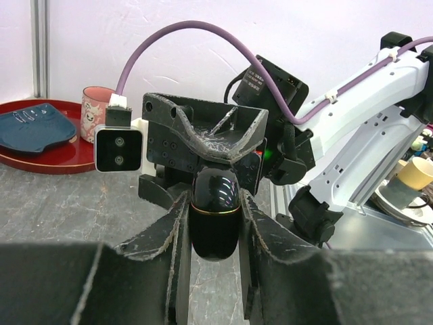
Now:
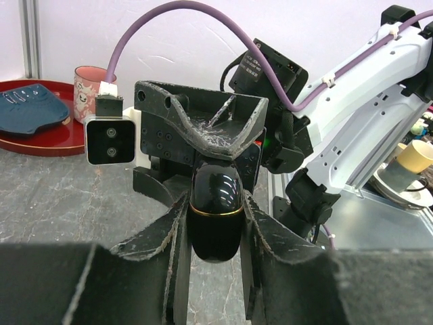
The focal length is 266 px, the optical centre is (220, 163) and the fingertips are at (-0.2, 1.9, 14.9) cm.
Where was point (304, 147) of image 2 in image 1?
[307, 160]
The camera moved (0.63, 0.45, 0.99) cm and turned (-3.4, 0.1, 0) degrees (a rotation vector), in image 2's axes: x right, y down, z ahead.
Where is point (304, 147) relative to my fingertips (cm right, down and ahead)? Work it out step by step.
Same point in image 1: (307, 160)
Lens distortion: small
Without the rotation = (307, 160) rotated by (3.4, -0.1, 0) degrees = (307, 144)
Disparity in x = 307 - 304 = 3 px, too small to triangulate
Depth ≈ 32.5 cm
Right of the camera = (x - centre x) × depth / focal length = (304 - 220) × 32.5 / 266 = 10.3 cm
Down from the camera = (y - centre y) × depth / focal length = (147 - 163) × 32.5 / 266 = -2.0 cm
From the fingertips = (right, down, depth) - fingertips = (10.3, -2.0, 32.5) - (-0.2, 1.9, 14.9) = (10.5, -3.9, 17.6) cm
If I closed now, would that point be between the fingertips? no
